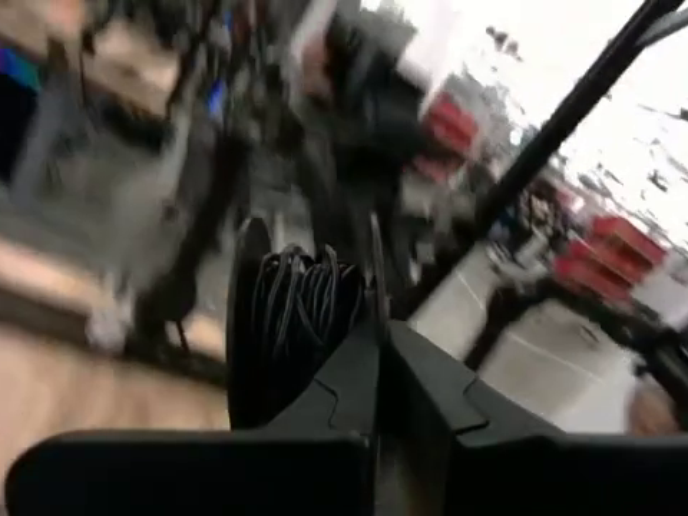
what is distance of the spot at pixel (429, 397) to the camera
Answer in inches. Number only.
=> 2.8
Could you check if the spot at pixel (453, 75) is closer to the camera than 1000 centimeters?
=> Yes
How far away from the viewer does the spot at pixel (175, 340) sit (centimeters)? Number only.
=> 80.8
